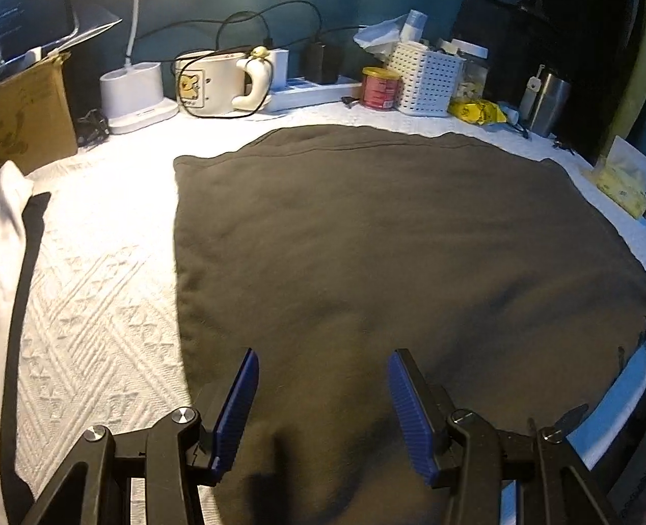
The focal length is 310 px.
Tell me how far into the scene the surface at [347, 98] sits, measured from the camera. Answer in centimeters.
Roughly 44.0 cm.
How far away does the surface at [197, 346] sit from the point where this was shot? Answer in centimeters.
Roughly 15.3 cm.
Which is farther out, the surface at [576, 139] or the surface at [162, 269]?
The surface at [576, 139].
